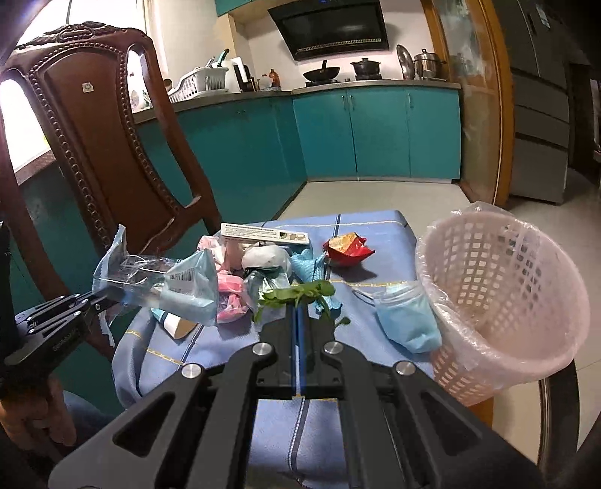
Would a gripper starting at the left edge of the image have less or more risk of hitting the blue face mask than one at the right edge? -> less
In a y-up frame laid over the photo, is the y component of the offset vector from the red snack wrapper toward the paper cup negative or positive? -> negative
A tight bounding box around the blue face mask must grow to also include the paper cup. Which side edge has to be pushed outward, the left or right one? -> left
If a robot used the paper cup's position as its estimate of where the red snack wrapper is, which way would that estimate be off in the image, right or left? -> left
